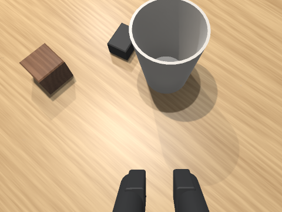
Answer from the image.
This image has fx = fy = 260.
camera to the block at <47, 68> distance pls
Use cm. 31.4 cm
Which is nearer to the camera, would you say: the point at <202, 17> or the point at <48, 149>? The point at <202, 17>
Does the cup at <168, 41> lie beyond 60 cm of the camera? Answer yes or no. No
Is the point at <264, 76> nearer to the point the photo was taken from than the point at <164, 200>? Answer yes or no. No
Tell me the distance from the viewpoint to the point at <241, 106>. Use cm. 32.5 cm
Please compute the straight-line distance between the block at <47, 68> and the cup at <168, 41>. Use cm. 15.2 cm
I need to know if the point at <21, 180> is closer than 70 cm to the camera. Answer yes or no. Yes
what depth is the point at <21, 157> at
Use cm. 31.8 cm
